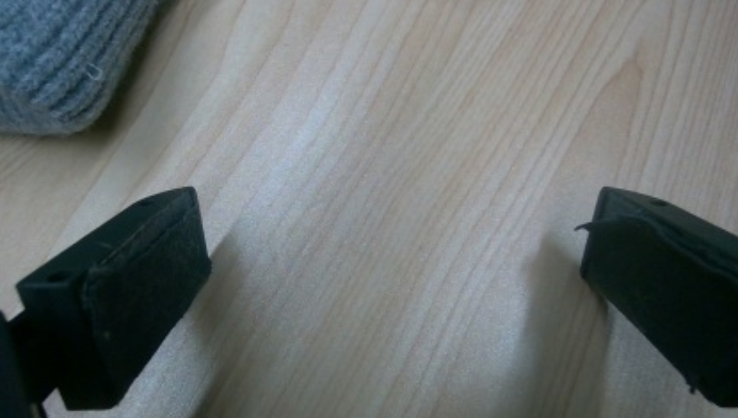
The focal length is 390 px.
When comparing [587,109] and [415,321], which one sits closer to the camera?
[415,321]

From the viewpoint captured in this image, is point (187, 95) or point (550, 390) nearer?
point (550, 390)

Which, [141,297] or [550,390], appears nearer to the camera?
[141,297]

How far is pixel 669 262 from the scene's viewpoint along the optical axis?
65 mm

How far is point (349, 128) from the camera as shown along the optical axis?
11.1cm

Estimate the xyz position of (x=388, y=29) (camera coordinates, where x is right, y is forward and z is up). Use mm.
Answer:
(6, 126, 59)

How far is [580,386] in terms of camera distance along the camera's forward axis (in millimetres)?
86

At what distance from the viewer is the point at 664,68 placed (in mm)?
121

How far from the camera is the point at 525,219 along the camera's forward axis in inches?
3.97

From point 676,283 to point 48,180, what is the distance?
146 millimetres

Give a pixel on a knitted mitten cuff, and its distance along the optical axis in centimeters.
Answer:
(52, 57), 8.3 centimeters

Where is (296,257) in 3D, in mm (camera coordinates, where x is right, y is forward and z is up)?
(-18, 97, -12)

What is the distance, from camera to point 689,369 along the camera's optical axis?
0.208ft

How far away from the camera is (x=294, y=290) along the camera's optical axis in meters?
0.094

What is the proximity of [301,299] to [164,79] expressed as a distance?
0.081m

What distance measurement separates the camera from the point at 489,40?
0.409ft

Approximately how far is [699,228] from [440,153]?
0.059m

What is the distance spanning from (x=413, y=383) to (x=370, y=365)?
0.010 meters
